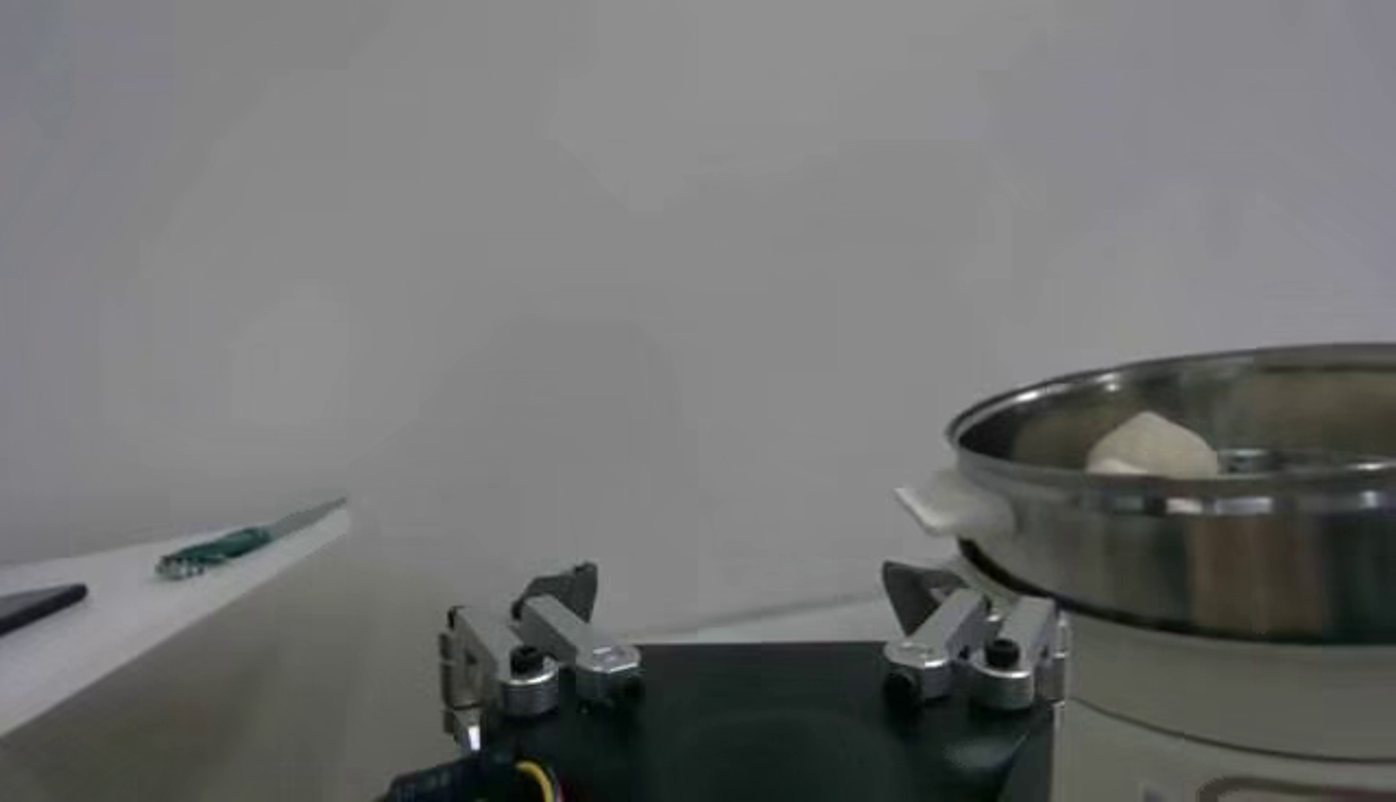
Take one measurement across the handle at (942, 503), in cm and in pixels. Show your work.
Actual size ~ 6.0 cm
Edge pixels: (899, 503), (1006, 503)
Size in pixels = 1006 - 899 = 107 px
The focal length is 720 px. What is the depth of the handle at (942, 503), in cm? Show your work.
Distance = focal length * actual size / size in pixels = 720 * 6.0 / 107 = 40.4 cm
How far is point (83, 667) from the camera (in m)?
0.389
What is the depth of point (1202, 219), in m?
0.693
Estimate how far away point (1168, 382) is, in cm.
52.1
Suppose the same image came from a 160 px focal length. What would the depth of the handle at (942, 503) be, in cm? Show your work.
Distance = focal length * actual size / size in pixels = 160 * 6.0 / 107 = 9.0 cm
